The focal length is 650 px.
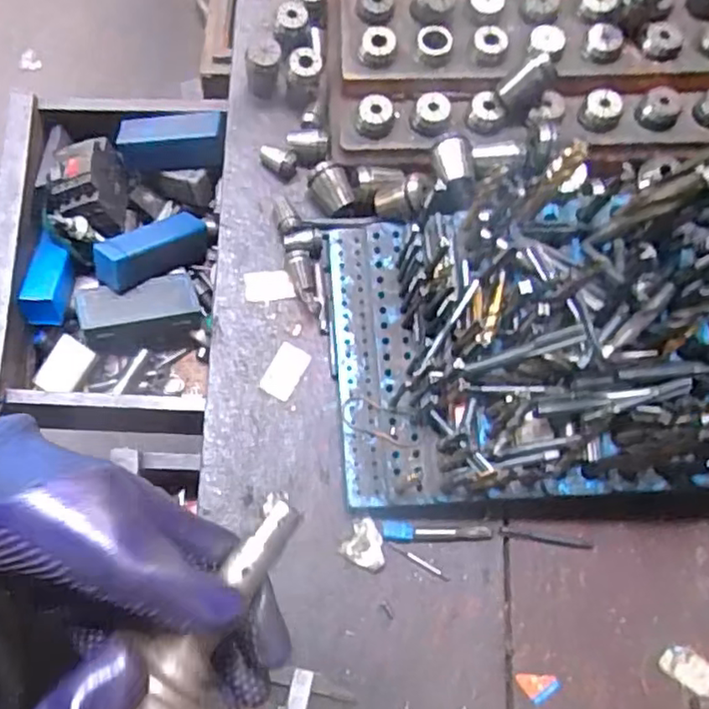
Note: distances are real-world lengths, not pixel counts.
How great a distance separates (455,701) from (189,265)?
0.48m

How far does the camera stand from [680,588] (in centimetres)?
51.9

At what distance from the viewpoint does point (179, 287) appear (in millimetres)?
649

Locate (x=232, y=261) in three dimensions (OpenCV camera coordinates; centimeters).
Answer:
(-10.5, -7.7, 55.2)

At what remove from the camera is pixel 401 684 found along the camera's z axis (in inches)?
18.22

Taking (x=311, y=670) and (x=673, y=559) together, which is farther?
(x=673, y=559)

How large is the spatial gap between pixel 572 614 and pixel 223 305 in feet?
1.19

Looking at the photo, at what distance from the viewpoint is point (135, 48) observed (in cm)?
149.2

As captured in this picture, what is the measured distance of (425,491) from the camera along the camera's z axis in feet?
1.59

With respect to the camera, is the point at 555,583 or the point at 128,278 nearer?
the point at 555,583

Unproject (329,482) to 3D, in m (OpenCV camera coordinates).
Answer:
(-0.021, 0.102, 0.506)

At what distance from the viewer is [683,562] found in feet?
1.73

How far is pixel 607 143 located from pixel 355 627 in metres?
0.43

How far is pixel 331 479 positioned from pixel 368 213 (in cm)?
22.3

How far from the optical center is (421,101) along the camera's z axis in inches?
22.66

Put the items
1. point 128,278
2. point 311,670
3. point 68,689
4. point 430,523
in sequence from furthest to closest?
point 128,278 → point 430,523 → point 311,670 → point 68,689

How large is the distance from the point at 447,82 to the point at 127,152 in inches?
12.29

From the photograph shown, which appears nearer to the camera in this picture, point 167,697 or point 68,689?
point 68,689

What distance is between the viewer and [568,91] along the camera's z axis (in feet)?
1.94

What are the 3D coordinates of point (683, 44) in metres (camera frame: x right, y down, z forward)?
(0.249, -0.235, 0.597)

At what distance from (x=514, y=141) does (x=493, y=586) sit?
1.140 ft

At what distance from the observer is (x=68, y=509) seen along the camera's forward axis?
21.6 centimetres

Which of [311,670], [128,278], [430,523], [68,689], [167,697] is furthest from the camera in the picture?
[128,278]
